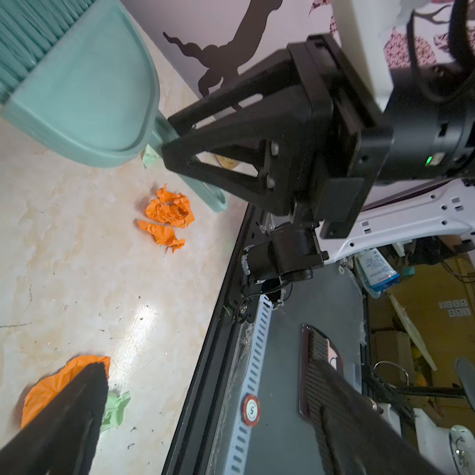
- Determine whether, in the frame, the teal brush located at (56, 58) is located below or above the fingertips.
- The teal brush located at (56, 58) appears above the fingertips in the frame.
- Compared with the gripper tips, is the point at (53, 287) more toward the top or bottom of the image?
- The point at (53, 287) is closer to the top edge than the gripper tips.
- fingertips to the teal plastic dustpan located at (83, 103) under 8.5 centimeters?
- no
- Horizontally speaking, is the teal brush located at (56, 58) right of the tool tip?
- no
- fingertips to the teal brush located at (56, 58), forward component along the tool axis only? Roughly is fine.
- Around 6 centimeters to go.
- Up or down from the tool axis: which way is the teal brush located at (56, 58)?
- It's up in the gripper's frame.
